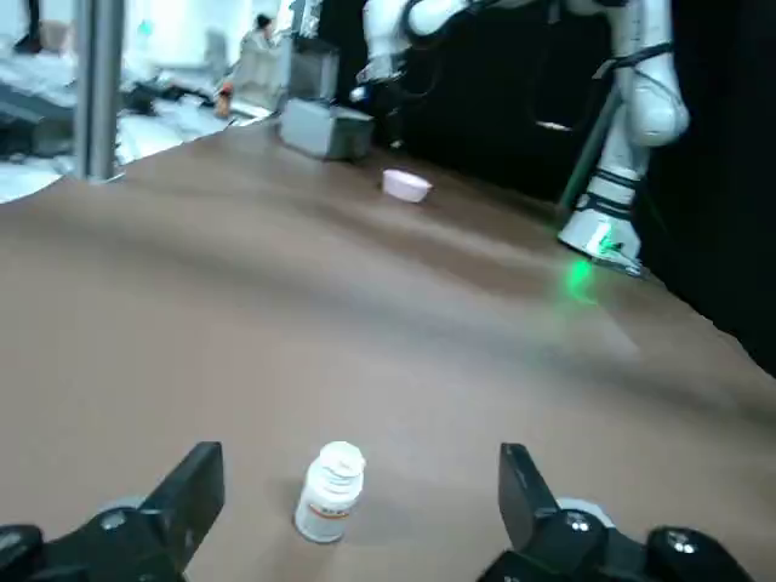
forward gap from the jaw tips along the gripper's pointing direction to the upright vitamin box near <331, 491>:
102 millimeters.
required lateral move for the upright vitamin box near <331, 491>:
Left.
